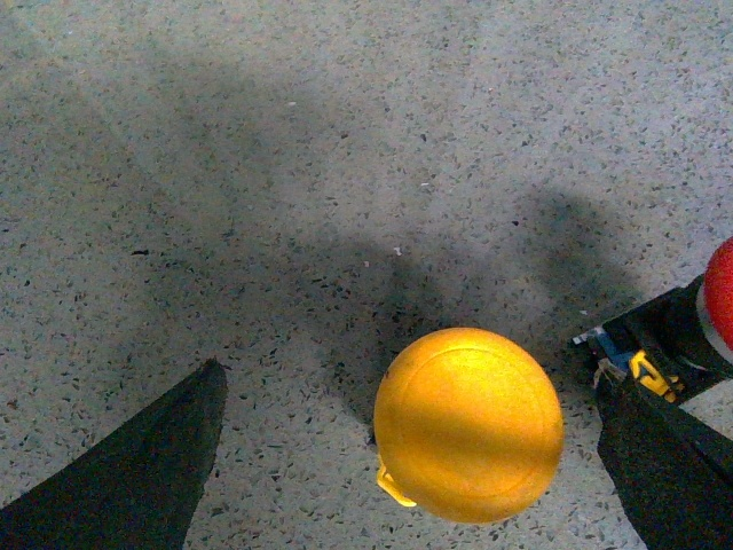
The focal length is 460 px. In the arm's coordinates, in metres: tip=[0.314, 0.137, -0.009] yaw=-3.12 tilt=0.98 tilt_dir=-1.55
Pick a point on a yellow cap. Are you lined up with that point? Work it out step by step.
Yellow cap: at (470, 417)
Where the gripper would land, going straight down: (406, 377)
Offset right in the image ≈ 0.011 m
Offset up in the image ≈ -0.010 m
Image right, in the arm's axes = (cos(yaw), sin(yaw)) = (cos(-3.12), sin(-3.12)) = (-1.000, -0.022)
Image up, in the arm's axes = (-sin(yaw), cos(yaw)) = (0.022, -1.000)
Move = offset right × image right + offset up × image up = 0.011 × (-1.000, -0.022) + (-0.010) × (0.022, -1.000) = (-0.011, 0.010) m
Target = tip + move = (0.314, 0.137) + (-0.011, 0.010) = (0.303, 0.147) m
Length of the move = √((-0.011)² + 0.010²) = 0.015 m
Lined up (within 0.02 m)? 0.015 < 0.02, so yes
